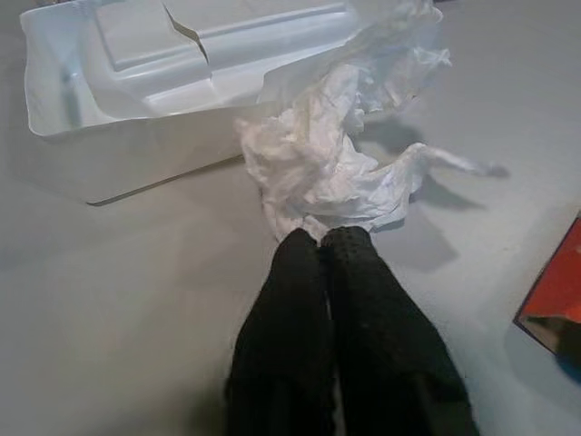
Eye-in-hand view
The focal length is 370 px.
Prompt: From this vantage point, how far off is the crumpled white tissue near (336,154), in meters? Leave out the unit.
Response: 0.108

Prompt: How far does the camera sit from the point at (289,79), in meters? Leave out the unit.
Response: 0.125

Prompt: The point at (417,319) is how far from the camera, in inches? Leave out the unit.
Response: 2.5

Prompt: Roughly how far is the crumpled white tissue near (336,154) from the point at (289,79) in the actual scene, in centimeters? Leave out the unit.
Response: 3.6

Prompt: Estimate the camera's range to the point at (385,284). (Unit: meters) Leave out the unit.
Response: 0.072

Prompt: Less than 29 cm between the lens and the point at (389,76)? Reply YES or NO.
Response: YES.

